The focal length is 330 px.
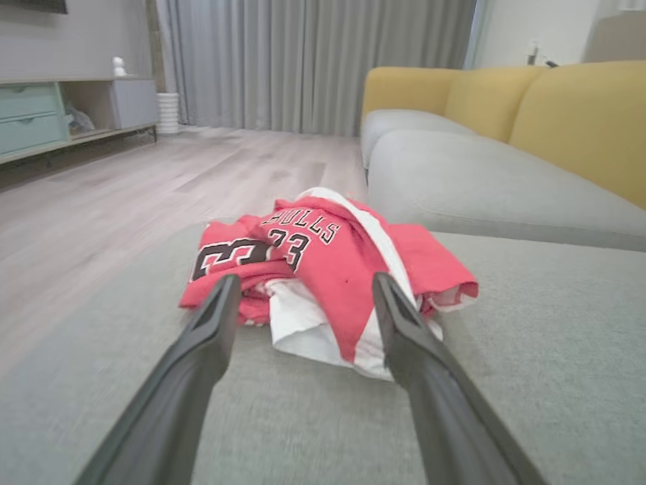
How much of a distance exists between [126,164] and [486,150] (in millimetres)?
2017

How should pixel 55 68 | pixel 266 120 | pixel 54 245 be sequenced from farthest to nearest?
1. pixel 266 120
2. pixel 55 68
3. pixel 54 245

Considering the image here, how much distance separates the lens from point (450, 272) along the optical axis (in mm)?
237

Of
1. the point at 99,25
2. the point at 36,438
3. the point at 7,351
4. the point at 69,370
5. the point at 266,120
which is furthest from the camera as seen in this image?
the point at 266,120

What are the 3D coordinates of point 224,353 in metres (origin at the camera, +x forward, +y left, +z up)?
(0.083, 0.026, -0.029)

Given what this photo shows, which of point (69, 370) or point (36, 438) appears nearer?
point (36, 438)

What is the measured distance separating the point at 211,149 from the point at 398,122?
4.876 ft

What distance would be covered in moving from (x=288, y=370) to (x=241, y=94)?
3.799 m

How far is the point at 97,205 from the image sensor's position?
1.434 meters

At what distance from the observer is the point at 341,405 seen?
0.648ft

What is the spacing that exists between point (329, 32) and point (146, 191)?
258.0cm

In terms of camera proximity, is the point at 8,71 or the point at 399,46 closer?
the point at 8,71

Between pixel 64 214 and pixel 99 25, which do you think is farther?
pixel 99 25

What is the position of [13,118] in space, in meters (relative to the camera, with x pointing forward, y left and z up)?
(1.482, 1.503, 0.605)

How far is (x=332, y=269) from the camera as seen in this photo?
0.710 feet

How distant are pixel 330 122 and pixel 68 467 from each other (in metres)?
3.705

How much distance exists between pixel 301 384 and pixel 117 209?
1518 millimetres

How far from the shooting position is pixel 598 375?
0.226m

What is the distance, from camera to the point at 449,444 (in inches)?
2.25

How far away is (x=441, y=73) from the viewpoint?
261.7cm

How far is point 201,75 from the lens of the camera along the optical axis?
11.395 feet

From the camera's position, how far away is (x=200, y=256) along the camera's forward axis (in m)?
0.287

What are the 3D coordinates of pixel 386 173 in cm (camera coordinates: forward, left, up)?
(104.5, -19.7, 21.4)
